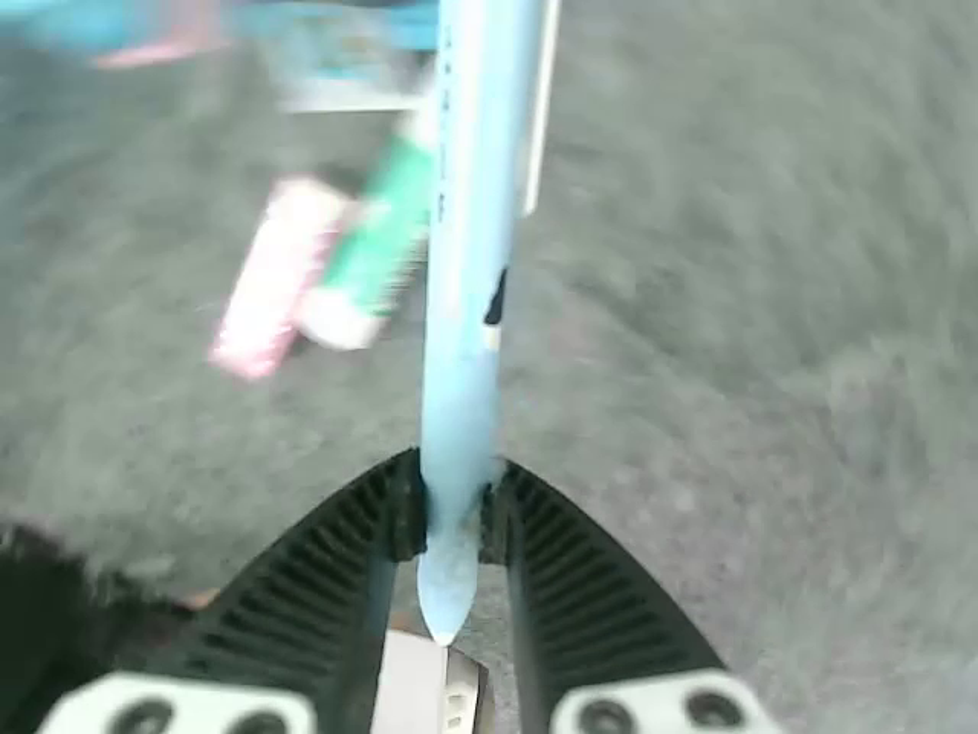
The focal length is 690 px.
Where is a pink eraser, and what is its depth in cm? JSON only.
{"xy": [300, 225], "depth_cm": 18.0}
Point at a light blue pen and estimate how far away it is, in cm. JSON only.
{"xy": [456, 457], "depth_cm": 12.3}
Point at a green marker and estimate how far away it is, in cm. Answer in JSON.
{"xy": [344, 309], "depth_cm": 18.8}
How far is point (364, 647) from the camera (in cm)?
9.1
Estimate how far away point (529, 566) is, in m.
0.104
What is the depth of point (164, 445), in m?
0.225
